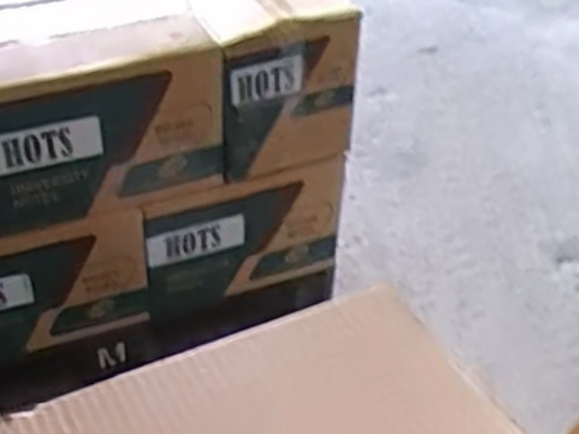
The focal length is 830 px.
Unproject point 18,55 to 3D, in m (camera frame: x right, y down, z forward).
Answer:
(-0.439, -0.260, 1.347)

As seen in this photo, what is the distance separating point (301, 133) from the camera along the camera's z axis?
1.63 metres

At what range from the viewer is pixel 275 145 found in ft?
5.33

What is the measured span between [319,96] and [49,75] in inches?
20.05

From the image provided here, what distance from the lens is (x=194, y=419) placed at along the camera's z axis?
51.3 cm

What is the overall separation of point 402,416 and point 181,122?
1063 mm

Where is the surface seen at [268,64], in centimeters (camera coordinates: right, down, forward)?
(-3.9, -26.8, 151.2)

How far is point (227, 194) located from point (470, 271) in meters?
0.75

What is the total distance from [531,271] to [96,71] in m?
1.24

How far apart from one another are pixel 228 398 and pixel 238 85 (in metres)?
1.03

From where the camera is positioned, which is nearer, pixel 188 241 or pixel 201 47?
pixel 201 47

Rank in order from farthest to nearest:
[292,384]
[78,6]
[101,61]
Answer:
1. [78,6]
2. [101,61]
3. [292,384]

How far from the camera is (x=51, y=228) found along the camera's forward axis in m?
1.50

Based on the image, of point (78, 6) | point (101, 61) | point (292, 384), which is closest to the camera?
point (292, 384)

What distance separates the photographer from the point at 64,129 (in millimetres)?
1398

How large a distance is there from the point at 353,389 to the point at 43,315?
119.7 cm

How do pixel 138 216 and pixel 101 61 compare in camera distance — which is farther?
pixel 138 216

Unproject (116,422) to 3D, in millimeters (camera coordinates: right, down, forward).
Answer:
(-109, 129, 508)

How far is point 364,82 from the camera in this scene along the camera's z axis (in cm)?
271.8

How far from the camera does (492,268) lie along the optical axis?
2.12 meters

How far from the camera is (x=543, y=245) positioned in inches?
86.40

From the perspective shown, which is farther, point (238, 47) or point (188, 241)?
point (188, 241)

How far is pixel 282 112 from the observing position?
158.4 centimetres
